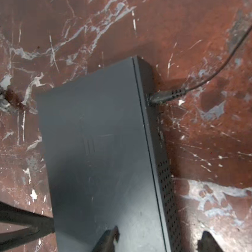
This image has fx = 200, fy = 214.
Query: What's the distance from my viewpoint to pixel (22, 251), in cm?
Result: 24
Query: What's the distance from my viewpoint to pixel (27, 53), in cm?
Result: 24
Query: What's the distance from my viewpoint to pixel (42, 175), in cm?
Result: 23
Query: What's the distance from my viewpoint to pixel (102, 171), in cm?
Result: 15
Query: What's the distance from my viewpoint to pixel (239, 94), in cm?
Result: 13
